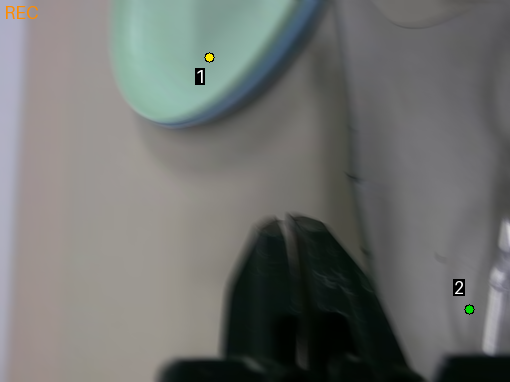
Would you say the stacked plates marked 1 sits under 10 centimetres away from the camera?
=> No
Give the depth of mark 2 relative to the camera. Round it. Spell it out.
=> Eleven centimetres
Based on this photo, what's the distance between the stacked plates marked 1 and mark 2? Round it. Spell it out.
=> Nineteen centimetres
